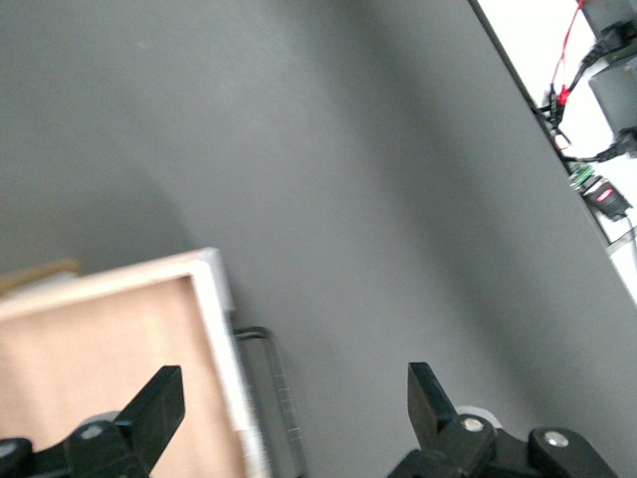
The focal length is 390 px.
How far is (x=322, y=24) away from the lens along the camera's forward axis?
446 mm

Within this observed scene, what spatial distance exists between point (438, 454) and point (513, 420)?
0.545m

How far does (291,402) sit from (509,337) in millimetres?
305

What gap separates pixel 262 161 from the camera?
0.459 meters

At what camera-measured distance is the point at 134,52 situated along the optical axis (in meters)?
0.430

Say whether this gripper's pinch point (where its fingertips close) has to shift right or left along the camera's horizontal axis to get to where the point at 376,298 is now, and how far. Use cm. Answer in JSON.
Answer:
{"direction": "right", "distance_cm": 8.1}

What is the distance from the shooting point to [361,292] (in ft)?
1.612

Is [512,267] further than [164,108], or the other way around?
[512,267]

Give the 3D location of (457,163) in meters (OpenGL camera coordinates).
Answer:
(0.170, 0.100, -0.482)

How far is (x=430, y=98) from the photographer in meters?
0.469

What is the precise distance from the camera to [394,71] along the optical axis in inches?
18.15

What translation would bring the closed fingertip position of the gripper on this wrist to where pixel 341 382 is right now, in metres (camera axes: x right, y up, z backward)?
(0.037, -0.120, -0.339)

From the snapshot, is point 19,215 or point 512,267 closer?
point 19,215

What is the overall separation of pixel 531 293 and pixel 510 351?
8.4 cm

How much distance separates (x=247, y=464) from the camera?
0.386 metres

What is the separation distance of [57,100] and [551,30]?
0.592m

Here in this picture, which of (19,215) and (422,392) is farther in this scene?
(19,215)

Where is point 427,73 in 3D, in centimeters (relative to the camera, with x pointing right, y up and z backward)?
(12.8, 20.6, -46.5)

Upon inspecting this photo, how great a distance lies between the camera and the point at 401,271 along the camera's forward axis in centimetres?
49.3

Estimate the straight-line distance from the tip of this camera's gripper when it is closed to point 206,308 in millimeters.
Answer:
159

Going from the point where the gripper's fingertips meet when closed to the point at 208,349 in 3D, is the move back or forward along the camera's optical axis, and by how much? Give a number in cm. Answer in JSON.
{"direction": "forward", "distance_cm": 20.3}

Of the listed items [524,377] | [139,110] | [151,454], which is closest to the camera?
[151,454]

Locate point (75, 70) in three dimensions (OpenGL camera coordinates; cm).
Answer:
(-27.5, 19.3, -42.6)

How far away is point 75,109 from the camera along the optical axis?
431 mm

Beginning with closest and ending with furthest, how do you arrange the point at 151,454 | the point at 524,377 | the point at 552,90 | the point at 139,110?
the point at 151,454
the point at 139,110
the point at 552,90
the point at 524,377

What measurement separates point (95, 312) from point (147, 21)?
320 millimetres

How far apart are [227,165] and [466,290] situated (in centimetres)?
34.1
